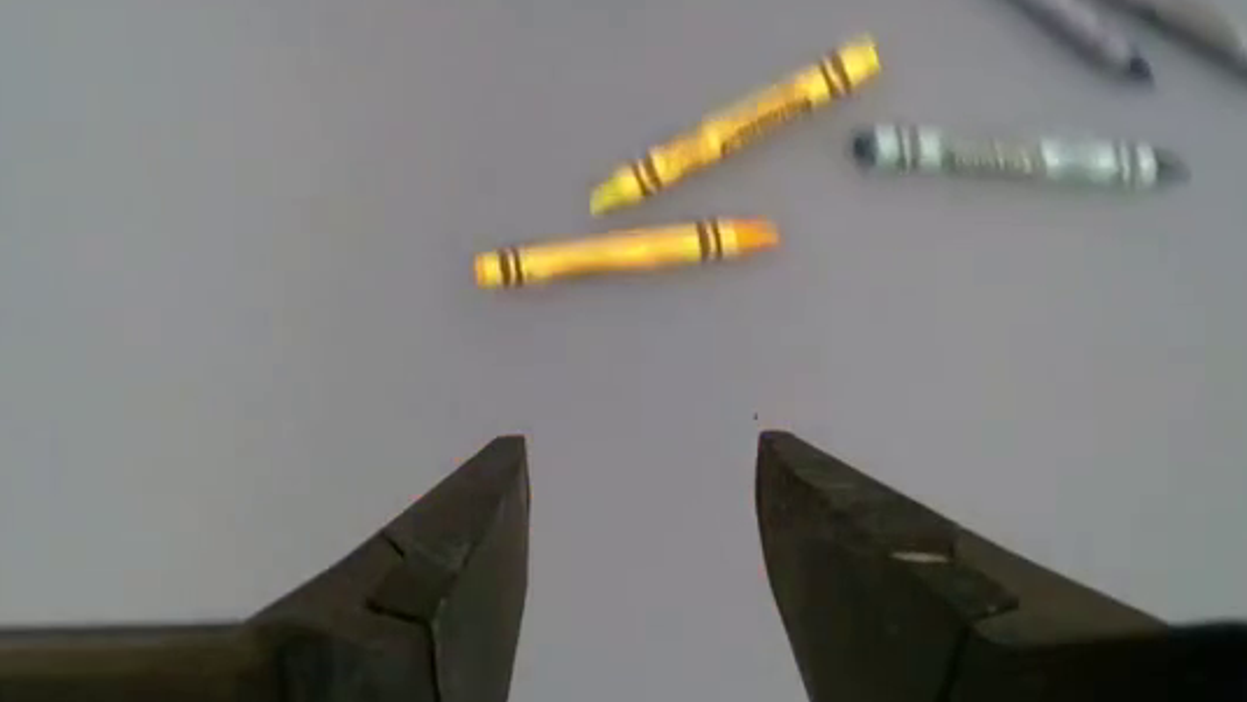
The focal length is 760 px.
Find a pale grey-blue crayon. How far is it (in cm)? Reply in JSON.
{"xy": [1108, 164], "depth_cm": 21.8}
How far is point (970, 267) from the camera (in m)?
0.227
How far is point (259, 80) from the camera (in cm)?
23.8
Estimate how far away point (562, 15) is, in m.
0.228
